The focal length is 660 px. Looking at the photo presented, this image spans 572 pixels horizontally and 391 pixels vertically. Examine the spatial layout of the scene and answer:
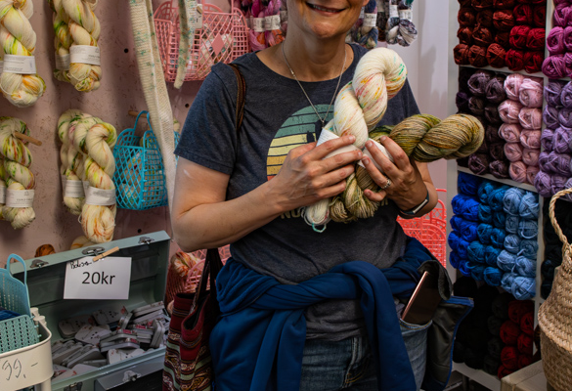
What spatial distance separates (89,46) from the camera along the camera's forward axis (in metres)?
2.04

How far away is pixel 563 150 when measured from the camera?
6.77ft

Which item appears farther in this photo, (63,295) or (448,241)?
(448,241)

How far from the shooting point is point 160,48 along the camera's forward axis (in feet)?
7.50

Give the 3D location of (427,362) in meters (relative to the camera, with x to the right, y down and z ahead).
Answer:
(0.29, 0.34, 1.37)

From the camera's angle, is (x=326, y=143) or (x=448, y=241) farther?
(x=448, y=241)

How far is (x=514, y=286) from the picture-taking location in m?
2.31

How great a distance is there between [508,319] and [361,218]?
147 centimetres

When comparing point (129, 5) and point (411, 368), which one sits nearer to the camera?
point (411, 368)

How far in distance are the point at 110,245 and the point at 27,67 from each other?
618mm

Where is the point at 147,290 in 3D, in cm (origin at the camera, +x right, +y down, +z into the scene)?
(-48, 33, 238)

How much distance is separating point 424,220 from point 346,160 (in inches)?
73.4

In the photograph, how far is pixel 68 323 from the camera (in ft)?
7.19

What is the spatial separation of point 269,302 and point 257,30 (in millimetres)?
1479

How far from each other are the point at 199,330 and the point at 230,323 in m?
0.07

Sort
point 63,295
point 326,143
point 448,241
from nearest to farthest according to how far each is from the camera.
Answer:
point 326,143 → point 63,295 → point 448,241

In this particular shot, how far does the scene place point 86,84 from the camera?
2.06 m

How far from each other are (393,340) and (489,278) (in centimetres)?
136

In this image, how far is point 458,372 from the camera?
9.23ft

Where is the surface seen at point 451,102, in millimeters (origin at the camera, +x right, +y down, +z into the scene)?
(636, -359, 2499)

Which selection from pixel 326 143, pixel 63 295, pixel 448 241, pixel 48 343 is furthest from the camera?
pixel 448 241

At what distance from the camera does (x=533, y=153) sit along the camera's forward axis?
2219mm

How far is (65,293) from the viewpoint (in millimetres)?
1996
